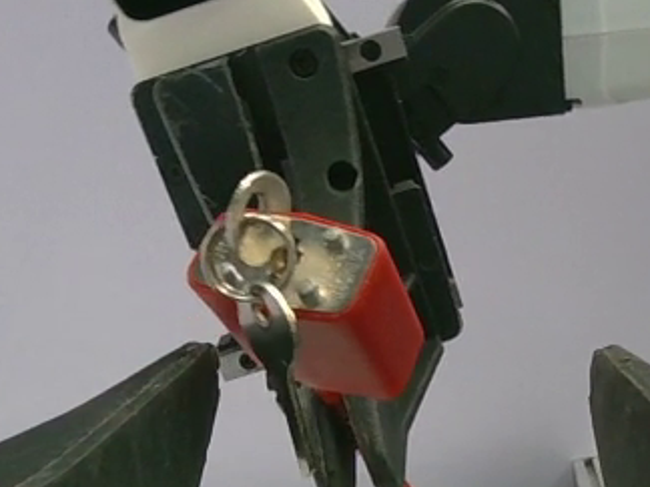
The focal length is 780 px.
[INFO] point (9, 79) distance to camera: 28.0 in
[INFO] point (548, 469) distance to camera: 28.3 in
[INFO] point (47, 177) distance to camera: 28.6 in
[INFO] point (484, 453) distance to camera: 28.5 in
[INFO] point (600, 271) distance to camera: 26.2 in
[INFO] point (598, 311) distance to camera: 26.6 in
